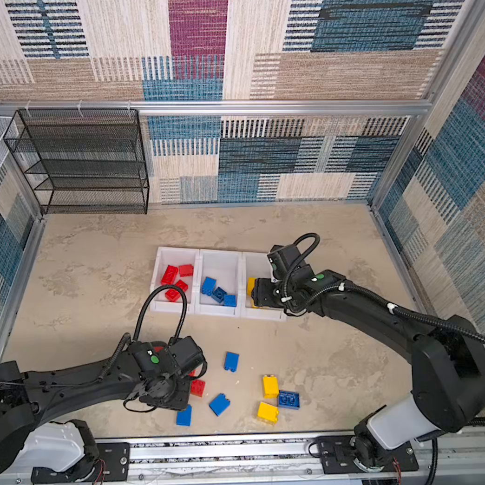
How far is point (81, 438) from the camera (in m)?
0.65
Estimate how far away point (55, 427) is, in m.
0.59
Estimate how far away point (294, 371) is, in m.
0.87
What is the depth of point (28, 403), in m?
0.44
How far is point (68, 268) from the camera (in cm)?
107.5
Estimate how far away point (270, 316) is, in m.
0.92
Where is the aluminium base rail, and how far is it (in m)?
(204, 471), 0.742 m
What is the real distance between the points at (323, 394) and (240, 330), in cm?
24.4
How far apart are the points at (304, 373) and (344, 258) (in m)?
0.40
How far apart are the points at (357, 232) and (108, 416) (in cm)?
90.9
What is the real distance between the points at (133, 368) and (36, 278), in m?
0.62
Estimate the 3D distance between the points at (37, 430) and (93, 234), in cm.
70.7
